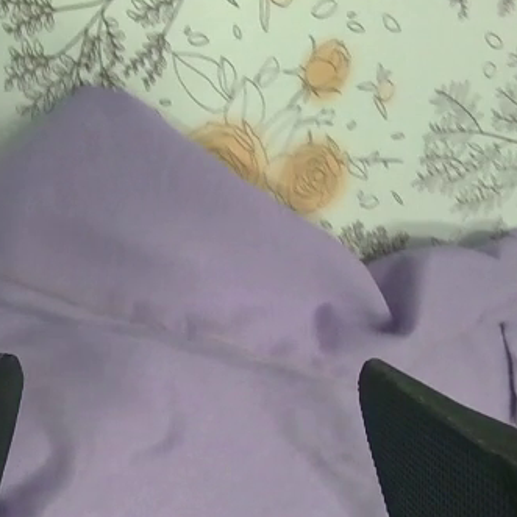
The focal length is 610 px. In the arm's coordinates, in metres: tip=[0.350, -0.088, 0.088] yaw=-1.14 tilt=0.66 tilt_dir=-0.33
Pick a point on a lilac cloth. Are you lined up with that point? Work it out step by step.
Lilac cloth: pixel (191, 495)
Spot straight below the gripper: (100, 287)
Error right in the image ≈ 0.040 m
Error up in the image ≈ -0.114 m
Image right, in the arm's axes = (cos(yaw), sin(yaw)) = (cos(-1.14), sin(-1.14)) = (0.418, -0.909)
Image up, in the arm's axes = (-sin(yaw), cos(yaw)) = (0.909, 0.418)
Move = error right × image right + error up × image up = 0.040 × (0.418, -0.909) + (-0.114) × (0.909, 0.418) = (-0.087, -0.084) m
Target = tip + move = (0.350, -0.088) + (-0.087, -0.084) = (0.263, -0.172) m
Length of the move = √((-0.087)² + (-0.084)²) = 0.121 m
Lined up (within 0.02 m)? 0.121 ≥ 0.02, so no
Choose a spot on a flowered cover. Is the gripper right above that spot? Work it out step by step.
Flowered cover: pixel (424, 80)
Spot straight below the gripper: (100, 287)
Error right in the image ≈ 0.138 m
Error up in the image ≈ 0.059 m
Image right, in the arm's axes = (cos(yaw), sin(yaw)) = (cos(-1.14), sin(-1.14)) = (0.418, -0.909)
Image up, in the arm's axes = (-sin(yaw), cos(yaw)) = (0.909, 0.418)
Move = error right × image right + error up × image up = 0.138 × (0.418, -0.909) + 0.059 × (0.909, 0.418) = (0.111, -0.101) m
Target = tip + move = (0.350, -0.088) + (0.111, -0.101) = (0.461, -0.189) m
Length of the move = √(0.111² + (-0.101)²) = 0.150 m
Lined up (within 0.02 m)? 0.150 ≥ 0.02, so no
